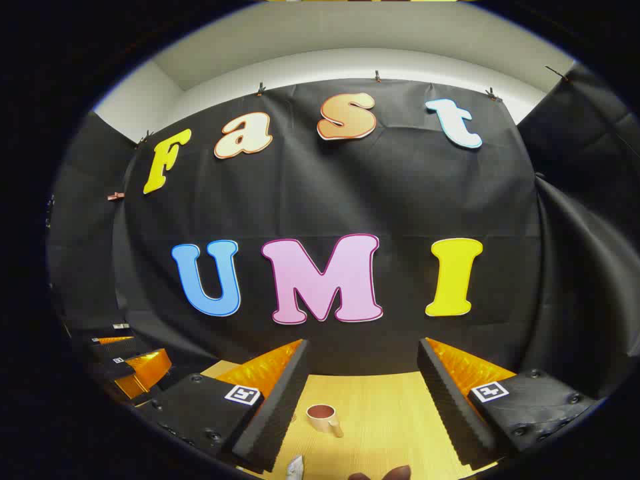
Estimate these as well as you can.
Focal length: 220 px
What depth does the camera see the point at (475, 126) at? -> 20.6 inches
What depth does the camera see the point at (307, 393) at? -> 22.9 inches
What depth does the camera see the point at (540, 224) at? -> 17.9 inches
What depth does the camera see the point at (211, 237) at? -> 27.0 inches
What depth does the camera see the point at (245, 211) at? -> 26.7 inches
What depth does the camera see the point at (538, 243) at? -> 18.1 inches
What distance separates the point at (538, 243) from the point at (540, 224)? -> 3.1 inches
